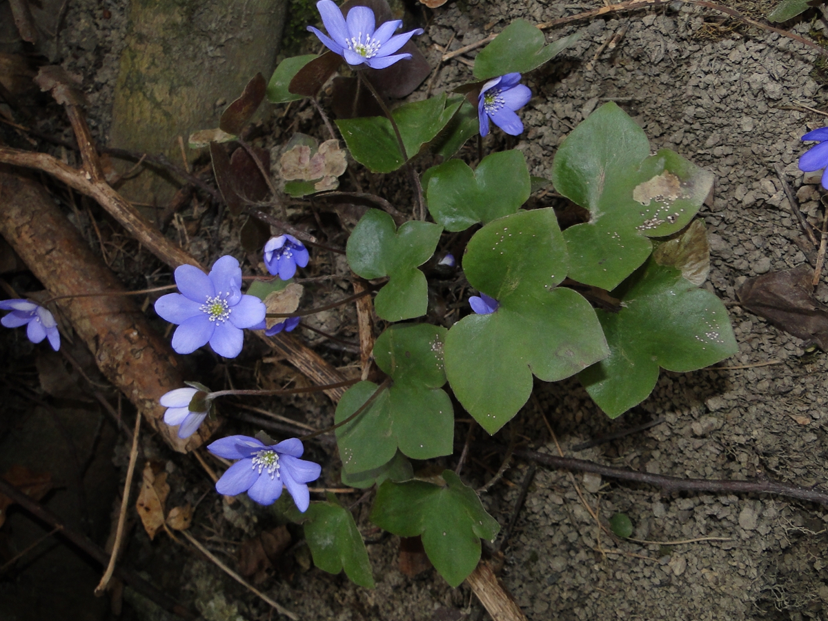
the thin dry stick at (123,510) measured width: 0.002 meters
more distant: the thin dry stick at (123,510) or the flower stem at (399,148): The thin dry stick
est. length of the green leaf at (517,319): 0.051 meters
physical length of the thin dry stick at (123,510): 0.055 meters
